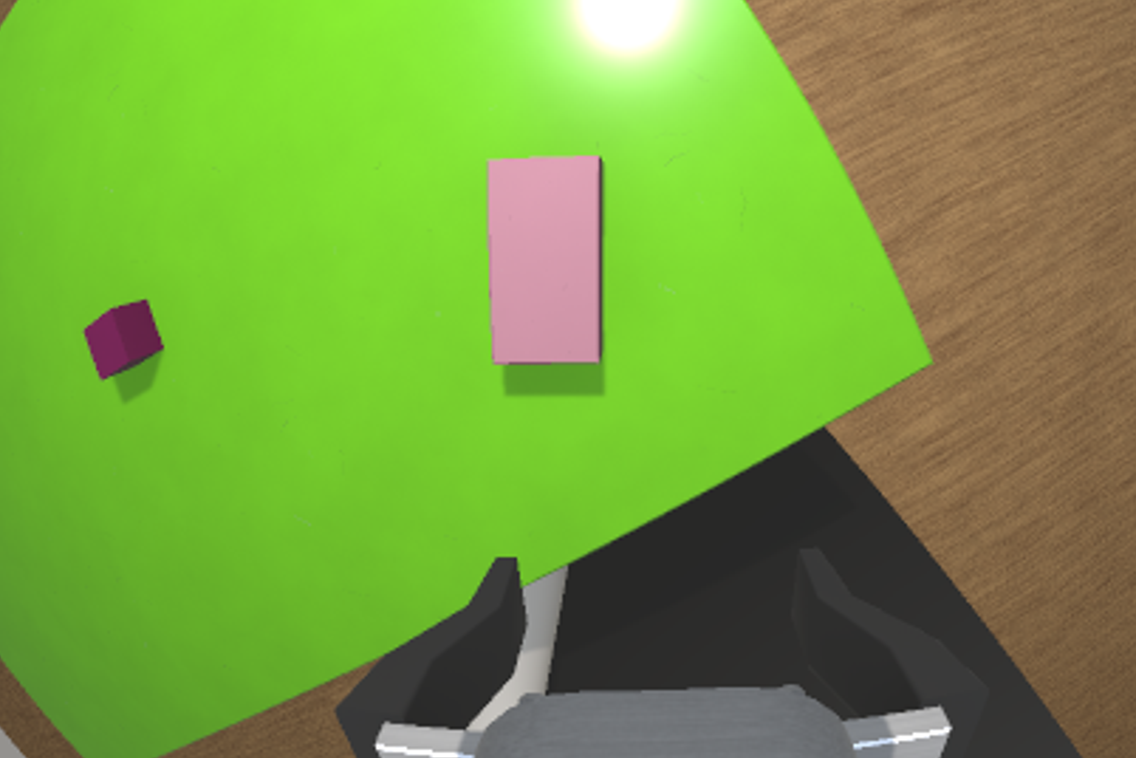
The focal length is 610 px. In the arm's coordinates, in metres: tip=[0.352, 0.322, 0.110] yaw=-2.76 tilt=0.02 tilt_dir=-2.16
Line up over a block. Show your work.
Block: pixel (546, 258)
Spot straight below the gripper: (647, 381)
Offset right in the picture ≈ -0.044 m
Offset up in the picture ≈ 0.068 m
Picture right, in the arm's axes = (cos(yaw), sin(yaw)) = (cos(-2.76), sin(-2.76)) = (-0.928, -0.372)
Picture up, in the arm's axes = (-sin(yaw), cos(yaw)) = (0.372, -0.928)
Move = offset right · picture right + offset up · picture up = -0.044 · (-0.928, -0.372) + 0.068 · (0.372, -0.928) = (0.066, -0.047) m
Goal = tip + move = (0.352, 0.322) + (0.066, -0.047) = (0.418, 0.275) m
Length of the move = √(0.066² + (-0.047)²) = 0.081 m
Lined up already (within 0.02 m)? 0.081 ≥ 0.02, so no
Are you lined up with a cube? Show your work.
Cube: pixel (122, 337)
Spot straight below the gripper: (647, 381)
Offset right in the picture ≈ -0.315 m
Offset up in the picture ≈ 0.053 m
Picture right, in the arm's axes = (cos(yaw), sin(yaw)) = (cos(-2.76), sin(-2.76)) = (-0.928, -0.372)
Picture up, in the arm's axes = (-sin(yaw), cos(yaw)) = (0.372, -0.928)
Move = offset right · picture right + offset up · picture up = -0.315 · (-0.928, -0.372) + 0.053 · (0.372, -0.928) = (0.312, 0.068) m
Goal = tip + move = (0.352, 0.322) + (0.312, 0.068) = (0.664, 0.390) m
Length of the move = √(0.312² + 0.068²) = 0.319 m
Lined up (within 0.02 m)? 0.319 ≥ 0.02, so no
